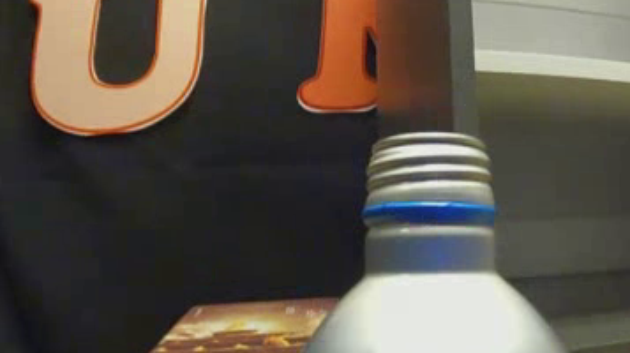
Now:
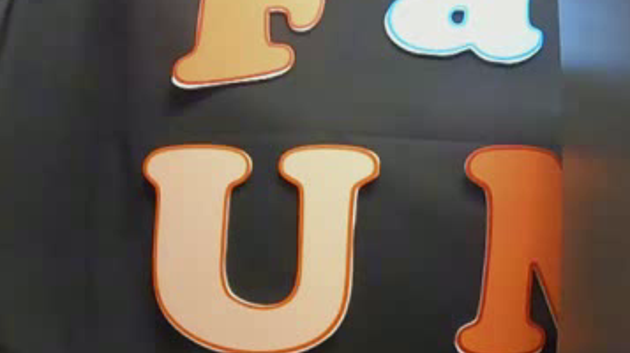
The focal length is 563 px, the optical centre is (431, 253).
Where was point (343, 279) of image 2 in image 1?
[194, 52]
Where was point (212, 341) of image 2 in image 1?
[79, 126]
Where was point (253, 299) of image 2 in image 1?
[115, 81]
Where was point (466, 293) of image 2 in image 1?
[306, 55]
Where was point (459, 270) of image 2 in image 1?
[299, 36]
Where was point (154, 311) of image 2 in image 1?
[29, 110]
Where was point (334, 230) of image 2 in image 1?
[188, 13]
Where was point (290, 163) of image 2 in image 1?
out of view
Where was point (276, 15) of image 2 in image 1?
out of view
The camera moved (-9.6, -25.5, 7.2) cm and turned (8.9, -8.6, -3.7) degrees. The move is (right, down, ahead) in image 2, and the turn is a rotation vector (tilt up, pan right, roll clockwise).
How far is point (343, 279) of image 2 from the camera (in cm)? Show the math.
Match in image 1: (194, 52)
Lens distortion: too large to triangulate
Depth: about 73.2 cm
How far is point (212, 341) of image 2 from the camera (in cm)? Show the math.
Match in image 1: (79, 126)
Lens distortion: too large to triangulate
Depth: about 71.7 cm
